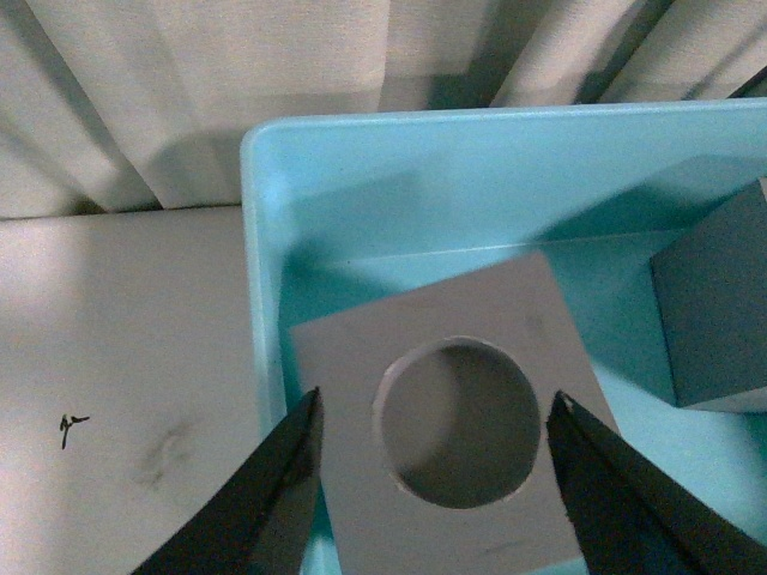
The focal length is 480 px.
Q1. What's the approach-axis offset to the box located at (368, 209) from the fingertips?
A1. 0.138 m

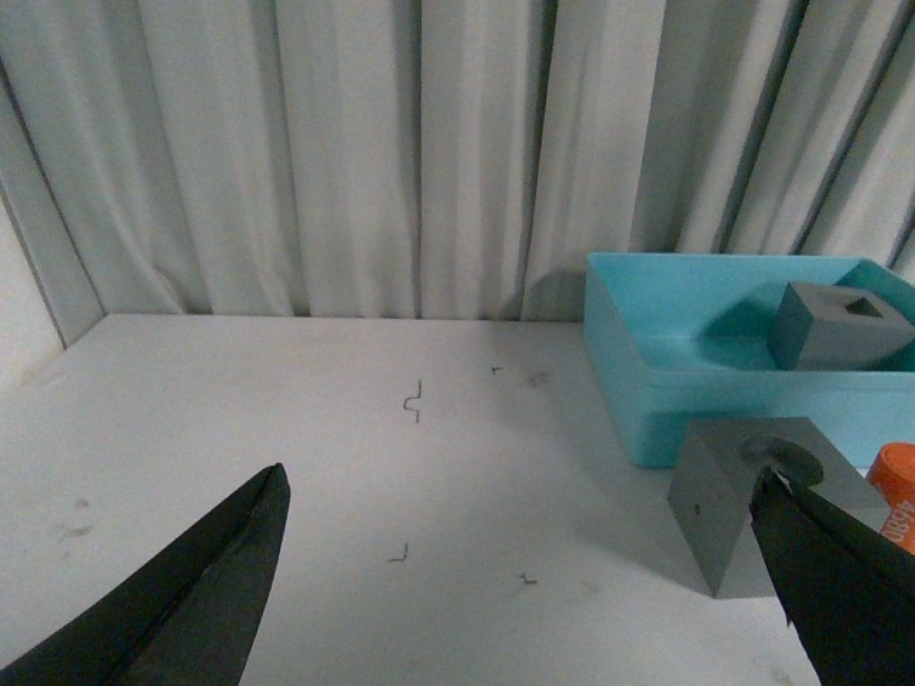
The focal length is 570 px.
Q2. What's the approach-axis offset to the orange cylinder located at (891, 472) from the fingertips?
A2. 0.200 m

